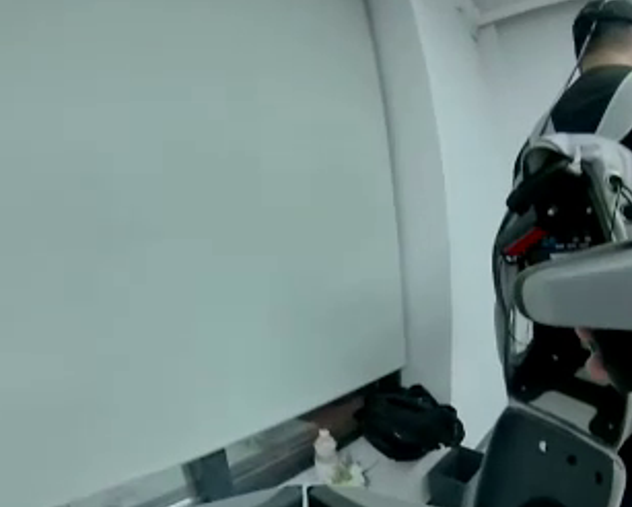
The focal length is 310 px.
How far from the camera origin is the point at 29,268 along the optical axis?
1.629ft

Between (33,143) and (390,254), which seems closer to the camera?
(33,143)

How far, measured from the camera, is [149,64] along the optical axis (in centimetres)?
72.6

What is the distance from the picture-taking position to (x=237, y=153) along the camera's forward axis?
34.30 inches

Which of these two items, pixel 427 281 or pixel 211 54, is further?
pixel 427 281

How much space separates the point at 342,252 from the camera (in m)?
1.103

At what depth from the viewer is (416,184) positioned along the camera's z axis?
1.331 metres

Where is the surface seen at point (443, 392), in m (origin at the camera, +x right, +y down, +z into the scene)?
(0.569, 0.582, 1.207)

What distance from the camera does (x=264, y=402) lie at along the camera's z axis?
31.65 inches

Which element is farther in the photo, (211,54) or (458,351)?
(458,351)

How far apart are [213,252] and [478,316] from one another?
1244 millimetres

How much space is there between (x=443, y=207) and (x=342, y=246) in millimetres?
481

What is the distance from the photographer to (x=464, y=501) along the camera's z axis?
3.015 feet

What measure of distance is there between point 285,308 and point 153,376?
41.8 centimetres

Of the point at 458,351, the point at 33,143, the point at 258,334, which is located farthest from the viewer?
the point at 458,351

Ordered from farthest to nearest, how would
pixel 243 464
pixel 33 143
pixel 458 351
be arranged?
pixel 458 351
pixel 243 464
pixel 33 143

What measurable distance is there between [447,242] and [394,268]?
0.800ft

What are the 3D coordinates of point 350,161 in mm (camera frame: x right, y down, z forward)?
(131, -348, 1196)

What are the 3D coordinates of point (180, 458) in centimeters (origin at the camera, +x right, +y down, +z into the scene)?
(-34.2, 49.6, 61.4)

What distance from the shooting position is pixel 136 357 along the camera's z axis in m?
0.609

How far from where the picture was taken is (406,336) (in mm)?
1336

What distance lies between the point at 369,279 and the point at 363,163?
453 millimetres

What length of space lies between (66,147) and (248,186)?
0.463 m
